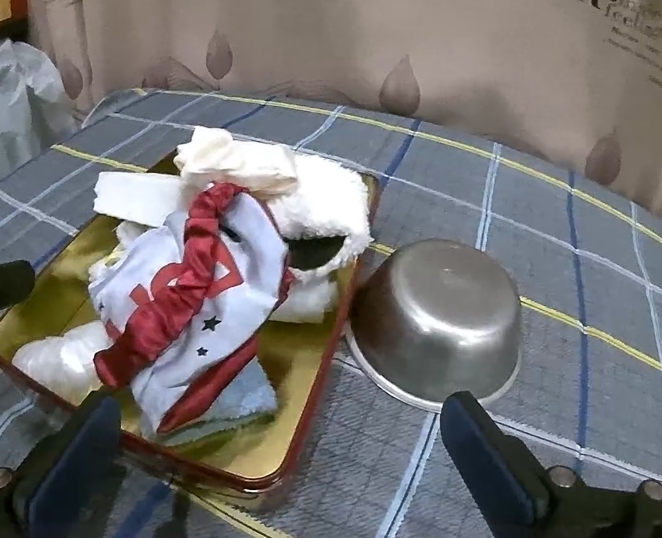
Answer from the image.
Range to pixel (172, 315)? 155 mm, roughly.
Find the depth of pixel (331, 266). About 203 mm.
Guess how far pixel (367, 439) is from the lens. 188 mm or so.
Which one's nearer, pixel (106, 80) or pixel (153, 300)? The closer one is pixel (153, 300).
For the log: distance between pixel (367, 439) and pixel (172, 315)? Close to 117 mm.
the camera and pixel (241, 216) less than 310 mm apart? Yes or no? Yes.
